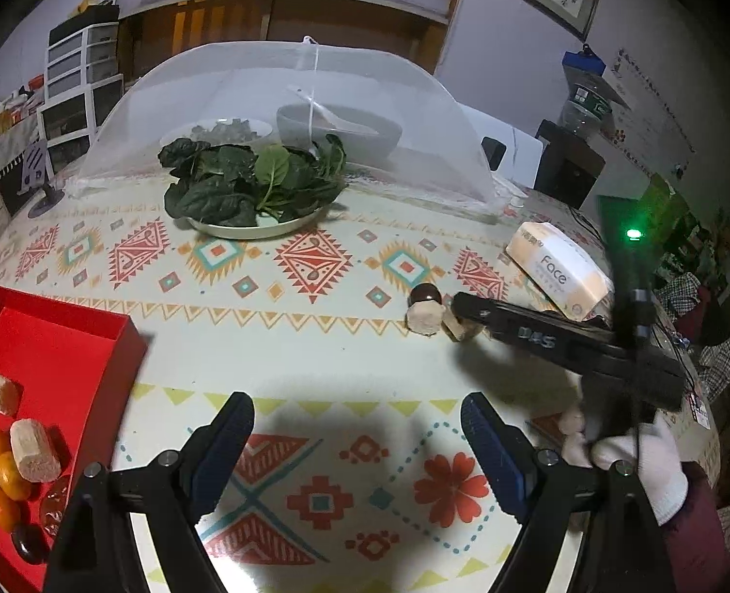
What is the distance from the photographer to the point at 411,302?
24.5 cm

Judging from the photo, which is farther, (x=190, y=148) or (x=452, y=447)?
(x=190, y=148)

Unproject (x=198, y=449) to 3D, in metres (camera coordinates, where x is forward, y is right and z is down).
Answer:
(0.070, -0.049, 0.045)

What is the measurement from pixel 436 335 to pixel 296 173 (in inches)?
7.64

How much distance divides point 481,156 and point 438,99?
10.6 centimetres

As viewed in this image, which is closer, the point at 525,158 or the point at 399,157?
the point at 399,157

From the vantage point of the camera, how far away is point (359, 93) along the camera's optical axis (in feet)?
1.264

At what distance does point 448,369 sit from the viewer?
221 mm

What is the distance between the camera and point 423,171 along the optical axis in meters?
0.385

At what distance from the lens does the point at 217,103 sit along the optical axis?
36.2 cm

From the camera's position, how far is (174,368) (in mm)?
168

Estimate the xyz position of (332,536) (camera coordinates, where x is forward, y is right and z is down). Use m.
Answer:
(0.123, -0.017, 0.131)

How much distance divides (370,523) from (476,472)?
0.266 ft

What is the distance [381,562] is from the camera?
116 millimetres

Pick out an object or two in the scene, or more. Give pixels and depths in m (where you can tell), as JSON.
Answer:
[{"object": "patterned tablecloth", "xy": [312, 296], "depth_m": 0.241}, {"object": "red rectangular tray", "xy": [65, 344]}]

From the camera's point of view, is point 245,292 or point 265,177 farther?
point 265,177

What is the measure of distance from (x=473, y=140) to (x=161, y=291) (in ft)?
1.392

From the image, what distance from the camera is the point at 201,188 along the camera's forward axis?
223 mm
